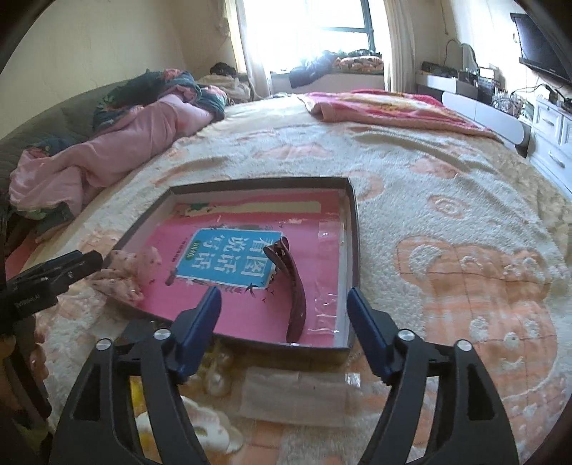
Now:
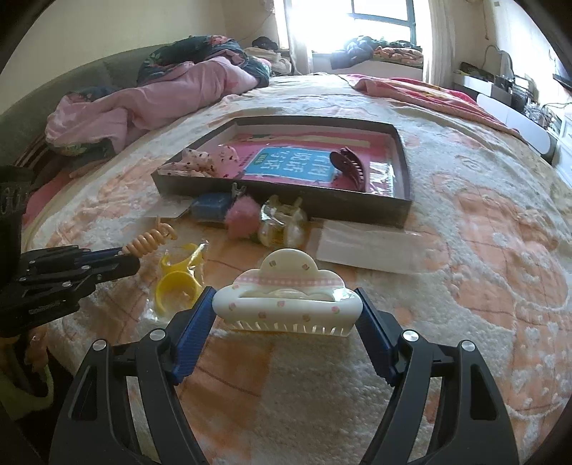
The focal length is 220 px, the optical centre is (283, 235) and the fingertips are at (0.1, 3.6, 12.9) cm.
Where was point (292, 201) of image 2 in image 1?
[211, 346]
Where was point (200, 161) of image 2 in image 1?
[126, 266]
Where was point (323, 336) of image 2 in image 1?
out of view
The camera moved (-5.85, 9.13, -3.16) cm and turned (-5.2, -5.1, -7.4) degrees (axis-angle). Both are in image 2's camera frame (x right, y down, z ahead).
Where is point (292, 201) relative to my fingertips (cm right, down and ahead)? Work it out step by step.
In image 1: (211, 346)
Lens distortion: too large to triangulate
Depth: about 19.3 cm
Right of the camera = (x - centre x) * depth / focal length = (292 - 283) * 19.3 / 220 = 0.8 cm
Down from the camera = (y - centre y) * depth / focal length = (201 - 235) * 19.3 / 220 = -3.0 cm
Offset = (right, down, depth) - fingertips = (0.8, -3.0, 19.3) - (0.1, 3.6, 12.9) = (0.7, -6.6, 6.4) cm
Between the fingers? no
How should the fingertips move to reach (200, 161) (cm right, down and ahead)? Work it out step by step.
In image 1: (126, 266)
Lens distortion: too large to triangulate
Depth: about 26.8 cm
Right of the camera: about -11.2 cm
Down from the camera: about -9.8 cm
Offset = (right, down, depth) - fingertips = (-11.2, -9.8, 26.8) - (0.1, 3.6, 12.9) = (-11.3, -13.4, 13.9) cm
Between the fingers? no
